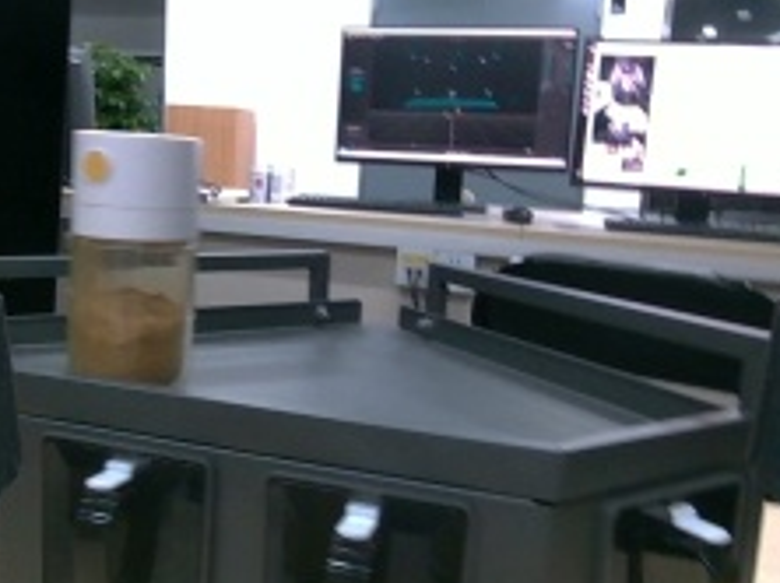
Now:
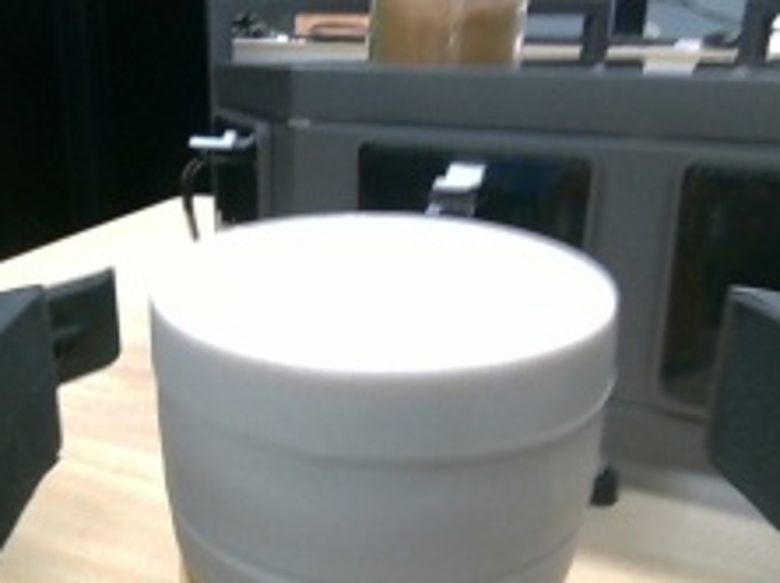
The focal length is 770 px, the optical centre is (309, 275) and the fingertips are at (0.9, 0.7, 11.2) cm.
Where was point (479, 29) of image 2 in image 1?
[149, 345]
